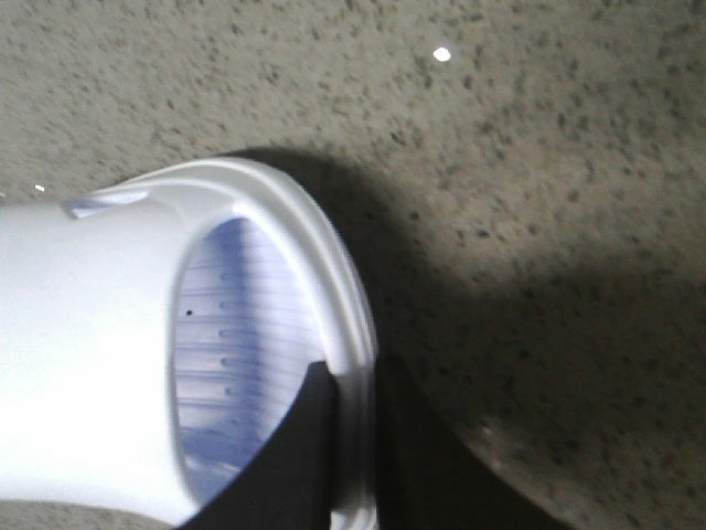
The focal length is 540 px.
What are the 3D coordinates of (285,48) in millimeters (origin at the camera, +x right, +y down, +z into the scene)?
(-22, -63, 165)

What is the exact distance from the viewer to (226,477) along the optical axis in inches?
5.81

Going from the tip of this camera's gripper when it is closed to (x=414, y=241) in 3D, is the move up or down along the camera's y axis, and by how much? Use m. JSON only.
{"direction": "up", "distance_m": 0.035}

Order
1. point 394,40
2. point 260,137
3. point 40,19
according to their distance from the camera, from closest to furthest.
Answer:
point 394,40
point 260,137
point 40,19

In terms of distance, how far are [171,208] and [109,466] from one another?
0.064 meters

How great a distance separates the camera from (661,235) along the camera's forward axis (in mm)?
115

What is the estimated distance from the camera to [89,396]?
0.130 metres

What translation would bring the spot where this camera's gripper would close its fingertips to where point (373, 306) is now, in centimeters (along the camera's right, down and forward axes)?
(0.4, -1.7, 3.4)

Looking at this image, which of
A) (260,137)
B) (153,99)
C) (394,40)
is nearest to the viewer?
(394,40)

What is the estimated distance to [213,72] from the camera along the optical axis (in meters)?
0.181

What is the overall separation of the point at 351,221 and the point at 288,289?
0.089 ft

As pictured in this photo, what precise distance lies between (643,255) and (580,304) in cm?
1.7

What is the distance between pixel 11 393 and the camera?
138 millimetres

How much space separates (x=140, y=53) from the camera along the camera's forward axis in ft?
0.656

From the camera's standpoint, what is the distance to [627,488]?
120 millimetres

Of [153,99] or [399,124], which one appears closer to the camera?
[399,124]

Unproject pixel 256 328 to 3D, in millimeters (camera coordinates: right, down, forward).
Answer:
(-29, 21, 153)

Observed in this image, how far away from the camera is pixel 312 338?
0.142m

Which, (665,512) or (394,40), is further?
(394,40)

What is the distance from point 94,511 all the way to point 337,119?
0.189 meters

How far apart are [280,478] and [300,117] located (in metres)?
0.116

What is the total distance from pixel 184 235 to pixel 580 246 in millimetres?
92

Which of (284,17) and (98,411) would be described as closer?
(98,411)

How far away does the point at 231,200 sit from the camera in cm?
13.1

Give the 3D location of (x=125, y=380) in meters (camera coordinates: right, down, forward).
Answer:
(-0.054, 0.029, 0.126)

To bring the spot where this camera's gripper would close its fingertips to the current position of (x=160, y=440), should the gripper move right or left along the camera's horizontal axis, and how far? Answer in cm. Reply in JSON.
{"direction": "left", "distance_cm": 4.5}

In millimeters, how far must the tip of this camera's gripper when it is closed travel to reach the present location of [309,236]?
38
